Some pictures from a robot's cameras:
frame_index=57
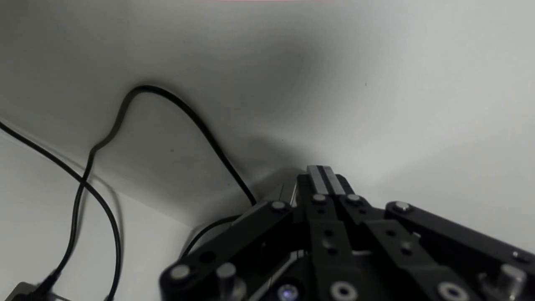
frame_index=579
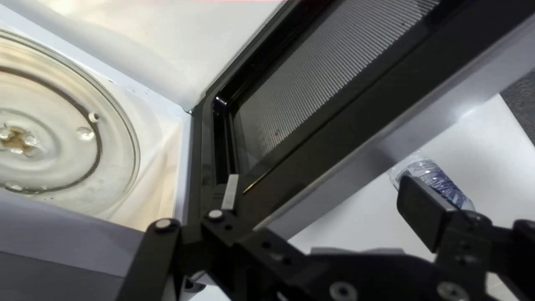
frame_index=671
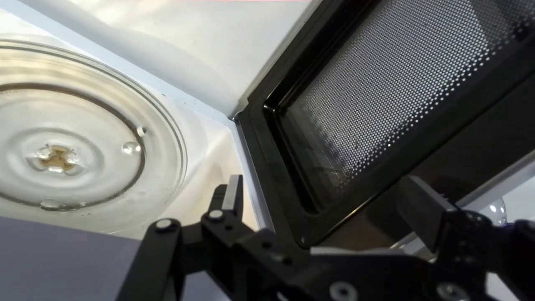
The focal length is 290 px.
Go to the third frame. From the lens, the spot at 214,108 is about 37.2 cm away.
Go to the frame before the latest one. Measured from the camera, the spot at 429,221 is 13.2 cm away.
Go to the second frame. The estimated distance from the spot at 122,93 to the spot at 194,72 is 9.0 cm.
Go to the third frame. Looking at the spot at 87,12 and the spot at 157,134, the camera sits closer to the spot at 87,12.
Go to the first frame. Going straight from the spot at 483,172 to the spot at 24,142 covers 54.2 cm.
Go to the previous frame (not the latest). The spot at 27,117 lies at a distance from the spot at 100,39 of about 12.0 cm.
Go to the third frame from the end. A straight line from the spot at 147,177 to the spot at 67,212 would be 14.0 cm long.
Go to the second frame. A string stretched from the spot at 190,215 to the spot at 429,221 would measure 16.6 cm.
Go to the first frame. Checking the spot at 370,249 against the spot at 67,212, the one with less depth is the spot at 370,249.
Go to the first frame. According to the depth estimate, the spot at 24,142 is 40.2 cm from the camera.
